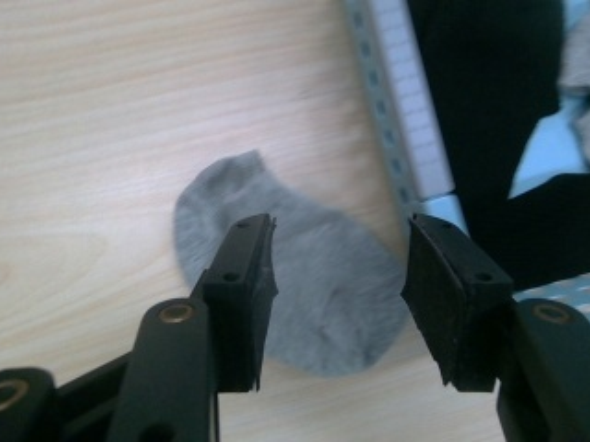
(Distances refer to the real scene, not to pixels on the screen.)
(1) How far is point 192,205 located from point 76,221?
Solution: 61 millimetres.
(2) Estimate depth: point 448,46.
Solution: 204 millimetres.
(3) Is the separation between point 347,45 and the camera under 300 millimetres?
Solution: Yes.
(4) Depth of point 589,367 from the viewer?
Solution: 55 millimetres.
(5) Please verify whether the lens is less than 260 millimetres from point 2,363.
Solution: Yes.
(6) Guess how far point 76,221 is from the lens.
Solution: 204 millimetres.
